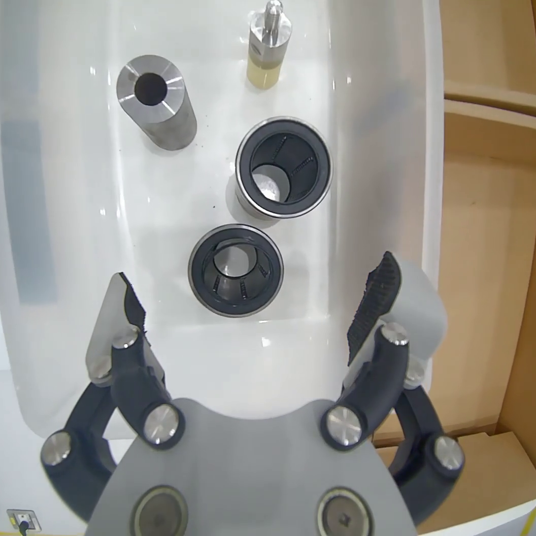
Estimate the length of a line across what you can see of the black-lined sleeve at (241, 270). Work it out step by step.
Physical size ≈ 5.3 cm
Endpoints: (188, 270), (283, 270)
Apparent size = 283 - 188 = 95 px
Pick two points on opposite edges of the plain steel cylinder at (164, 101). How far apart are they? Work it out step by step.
Physical size ≈ 3.6 cm
Endpoints: (127, 113), (187, 94)
Apparent size = √((187 - 127)² + (113 - 94)²) = 63 px
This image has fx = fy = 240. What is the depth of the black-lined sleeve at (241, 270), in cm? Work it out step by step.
Distance from the camera = focal length × physical size / apparent size = 240 × 5.3 / 95 = 13.4 cm
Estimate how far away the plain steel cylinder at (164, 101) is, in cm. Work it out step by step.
Distance from the camera = focal length × physical size / apparent size = 240 × 3.6 / 63 = 13.7 cm
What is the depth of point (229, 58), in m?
0.180
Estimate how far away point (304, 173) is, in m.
0.152
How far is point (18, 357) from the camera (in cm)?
10.0
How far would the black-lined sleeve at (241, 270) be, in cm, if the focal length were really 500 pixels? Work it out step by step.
Distance from the camera = focal length × physical size / apparent size = 500 × 5.3 / 95 = 27.9 cm
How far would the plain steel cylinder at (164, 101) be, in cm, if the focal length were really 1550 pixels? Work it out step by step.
Distance from the camera = focal length × physical size / apparent size = 1550 × 3.6 / 63 = 88.6 cm
